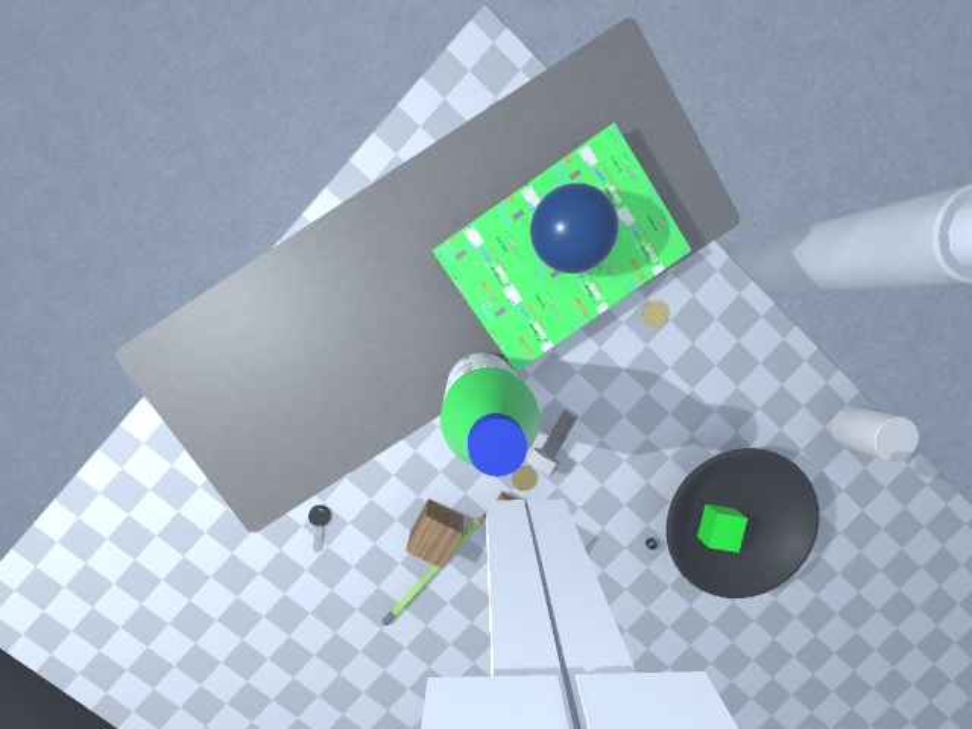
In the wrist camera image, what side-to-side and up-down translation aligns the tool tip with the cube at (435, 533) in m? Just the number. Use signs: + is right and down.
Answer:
-0.053, 0.138
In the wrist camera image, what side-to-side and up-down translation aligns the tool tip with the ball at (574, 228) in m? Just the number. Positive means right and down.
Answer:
0.053, -0.114
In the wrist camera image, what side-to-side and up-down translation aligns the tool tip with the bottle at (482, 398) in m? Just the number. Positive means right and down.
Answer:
-0.013, -0.010
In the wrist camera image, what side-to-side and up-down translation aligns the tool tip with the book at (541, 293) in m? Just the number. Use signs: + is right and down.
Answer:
0.039, -0.069
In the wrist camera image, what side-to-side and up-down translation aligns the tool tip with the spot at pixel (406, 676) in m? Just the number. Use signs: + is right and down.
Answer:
-0.087, 0.308
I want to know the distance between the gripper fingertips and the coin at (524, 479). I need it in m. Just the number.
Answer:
0.294
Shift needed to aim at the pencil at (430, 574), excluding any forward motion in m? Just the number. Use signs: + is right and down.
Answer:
-0.061, 0.196
